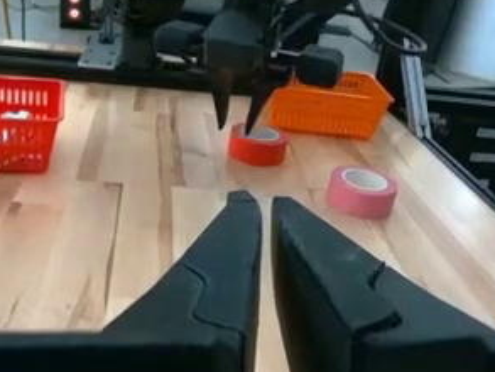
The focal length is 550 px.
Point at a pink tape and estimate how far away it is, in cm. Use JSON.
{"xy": [360, 193], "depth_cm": 51.2}
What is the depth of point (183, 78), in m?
0.775
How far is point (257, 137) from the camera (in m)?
0.600
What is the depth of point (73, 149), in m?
0.567
